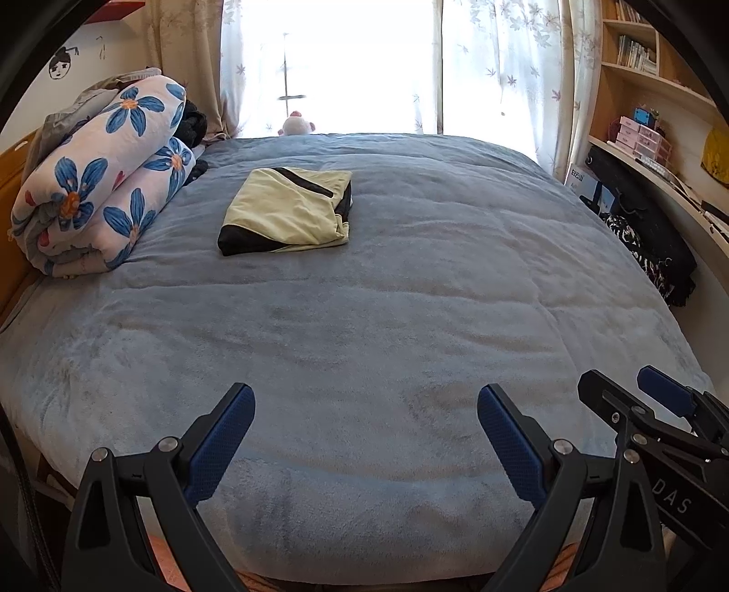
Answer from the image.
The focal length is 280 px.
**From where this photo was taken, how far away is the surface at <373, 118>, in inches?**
45.0 in

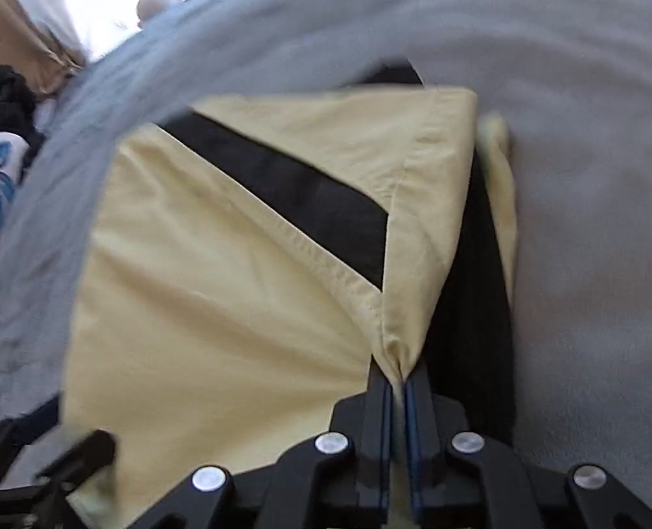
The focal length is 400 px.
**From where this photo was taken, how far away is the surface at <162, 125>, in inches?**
11.0 in

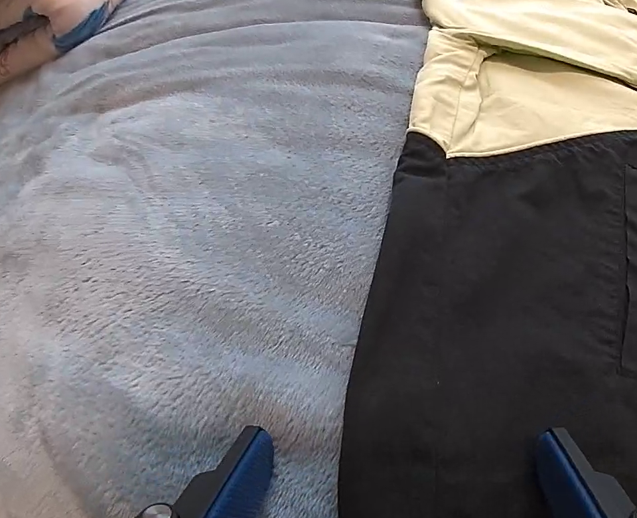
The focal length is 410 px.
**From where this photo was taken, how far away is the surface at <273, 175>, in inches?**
7.5 in

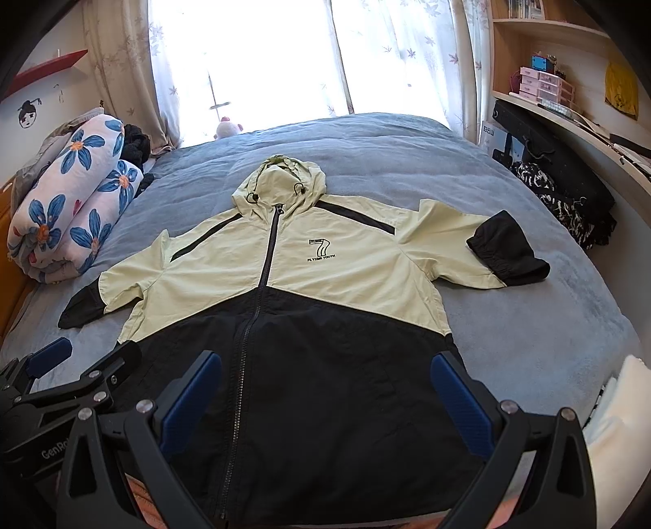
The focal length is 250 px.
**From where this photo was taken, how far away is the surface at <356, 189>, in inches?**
22.8 in

